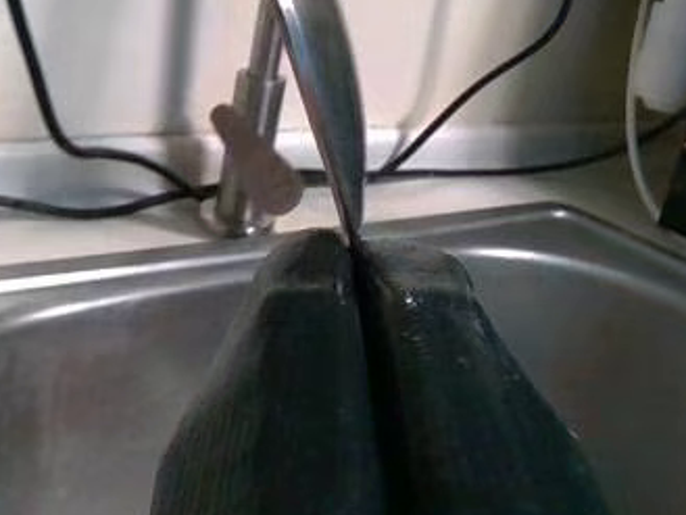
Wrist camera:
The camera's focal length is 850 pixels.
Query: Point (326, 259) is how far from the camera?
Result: 8.9 cm.
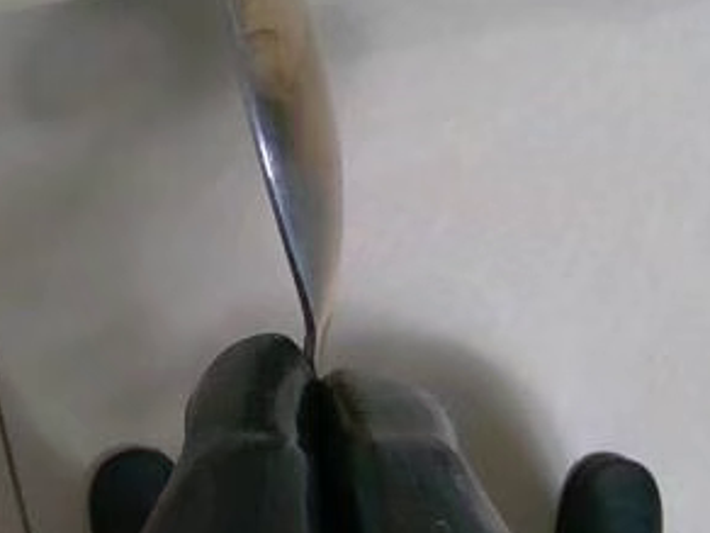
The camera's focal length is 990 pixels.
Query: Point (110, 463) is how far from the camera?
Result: 63.6 cm.
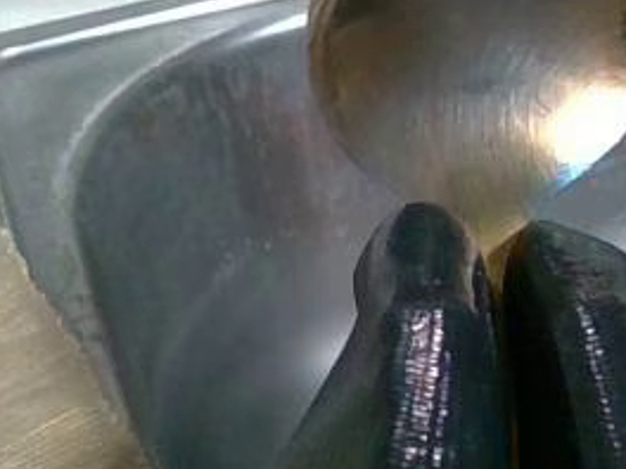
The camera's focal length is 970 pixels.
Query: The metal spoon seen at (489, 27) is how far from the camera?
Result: 11.2 cm.
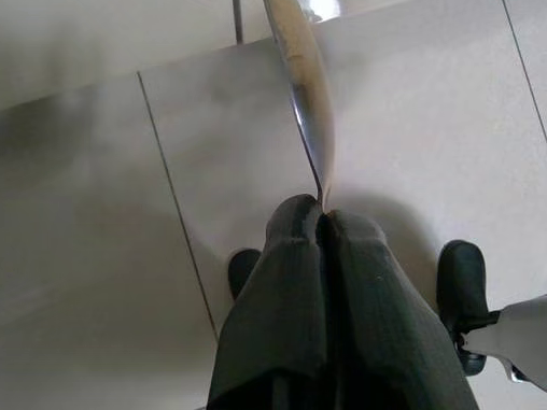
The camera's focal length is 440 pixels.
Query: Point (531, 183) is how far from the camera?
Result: 68.5 cm.
